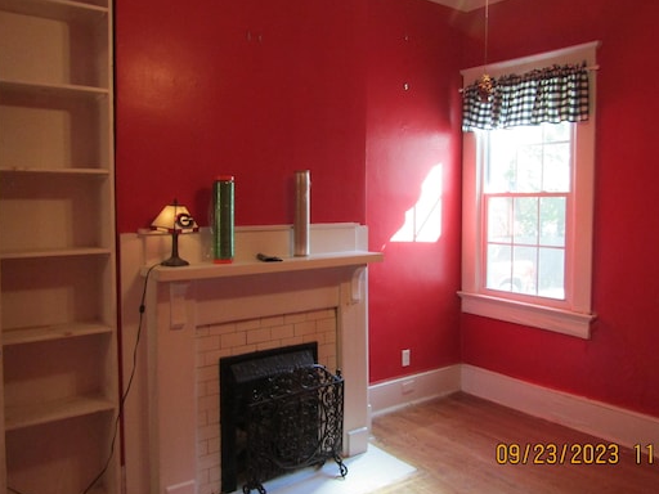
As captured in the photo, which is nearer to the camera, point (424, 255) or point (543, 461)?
point (543, 461)

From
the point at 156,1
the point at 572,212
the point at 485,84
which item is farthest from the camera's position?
the point at 572,212

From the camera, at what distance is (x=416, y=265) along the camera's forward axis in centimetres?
388

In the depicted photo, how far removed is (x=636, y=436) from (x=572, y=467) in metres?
0.52

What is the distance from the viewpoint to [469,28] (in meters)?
4.00

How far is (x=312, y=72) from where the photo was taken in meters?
2.97

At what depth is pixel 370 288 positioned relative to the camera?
12.0 feet

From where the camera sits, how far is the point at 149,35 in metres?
2.46

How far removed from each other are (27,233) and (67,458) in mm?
1036

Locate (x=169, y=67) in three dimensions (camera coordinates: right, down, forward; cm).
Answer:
(-74, -83, 252)

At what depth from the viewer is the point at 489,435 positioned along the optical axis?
3404mm

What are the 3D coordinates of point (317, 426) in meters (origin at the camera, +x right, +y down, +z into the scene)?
(-0.06, 0.93, 2.88)

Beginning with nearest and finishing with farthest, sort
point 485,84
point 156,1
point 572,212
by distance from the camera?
point 156,1
point 485,84
point 572,212

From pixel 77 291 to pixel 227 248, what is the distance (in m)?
0.69

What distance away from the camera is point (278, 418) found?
272 centimetres

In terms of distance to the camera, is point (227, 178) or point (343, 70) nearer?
point (227, 178)

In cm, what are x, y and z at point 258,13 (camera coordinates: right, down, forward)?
(-36, -118, 276)

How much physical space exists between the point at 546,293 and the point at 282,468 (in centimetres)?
205

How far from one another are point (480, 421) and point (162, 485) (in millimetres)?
2066

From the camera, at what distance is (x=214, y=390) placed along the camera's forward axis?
8.79ft

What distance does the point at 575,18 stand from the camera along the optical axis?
11.1 feet

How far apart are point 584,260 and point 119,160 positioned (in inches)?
107

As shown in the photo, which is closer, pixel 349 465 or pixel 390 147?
pixel 349 465
